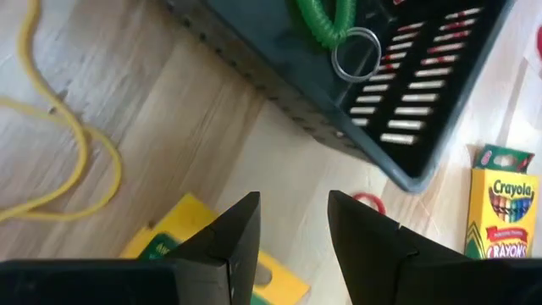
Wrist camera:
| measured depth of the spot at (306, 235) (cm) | 14 |
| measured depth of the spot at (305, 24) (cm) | 13 |
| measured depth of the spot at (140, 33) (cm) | 10 |
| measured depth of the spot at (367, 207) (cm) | 9 |
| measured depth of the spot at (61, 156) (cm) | 9 |
